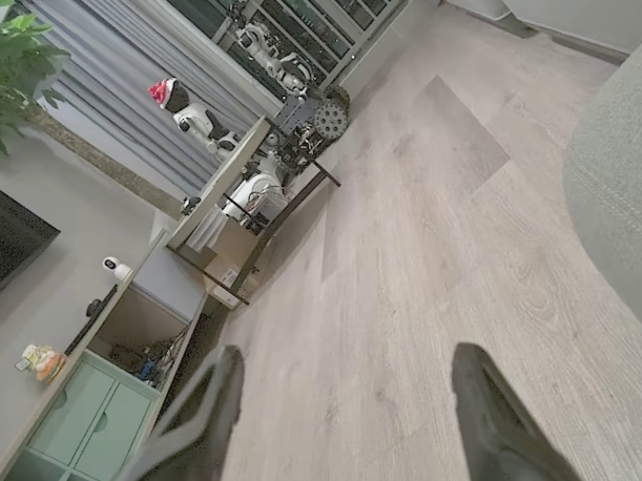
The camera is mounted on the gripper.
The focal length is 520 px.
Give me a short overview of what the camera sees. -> The view is tilted and shows a room with a pale wood-look floor. Along one side are furniture with green drawers, a table with robotic equipment on and around it, and grey curtains by a window. A leafy plant is at the upper left, and a rounded grey piece of furniture is at the right edge.
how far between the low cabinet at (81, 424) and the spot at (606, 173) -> 1.77m
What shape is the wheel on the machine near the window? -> Round
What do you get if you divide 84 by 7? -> Dividing 84 by 7 gives 12.
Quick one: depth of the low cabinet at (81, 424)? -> 1.69m
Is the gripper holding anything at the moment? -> No, it's empty.
